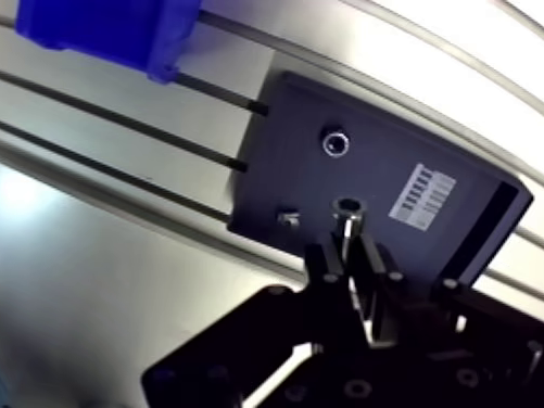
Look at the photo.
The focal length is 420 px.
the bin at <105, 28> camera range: 10.4 in.
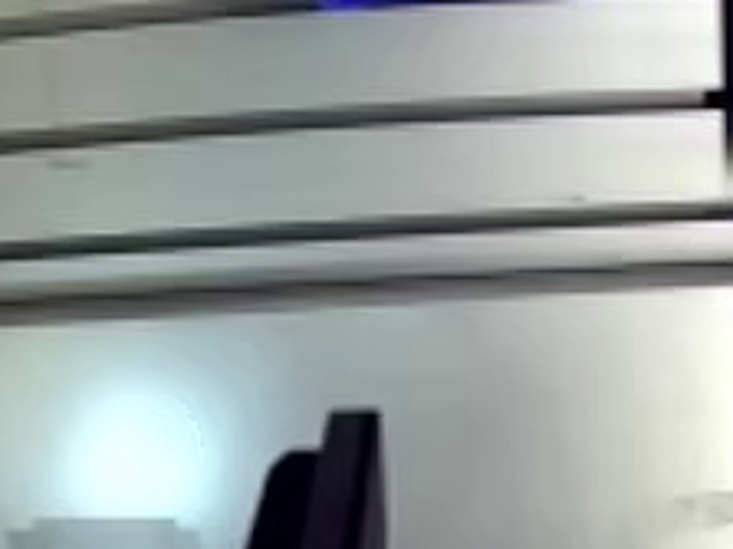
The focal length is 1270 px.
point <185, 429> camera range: 22.5 in.
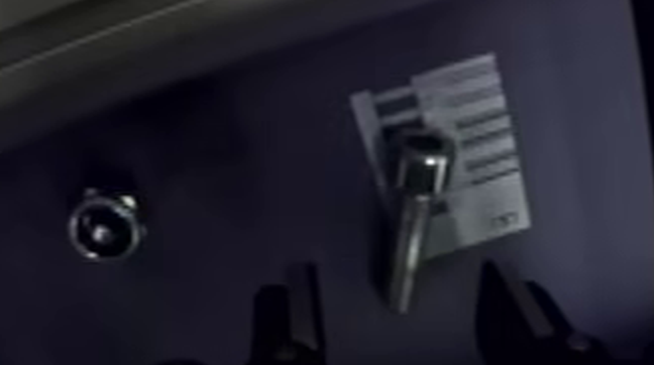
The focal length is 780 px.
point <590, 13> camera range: 6.9 in.
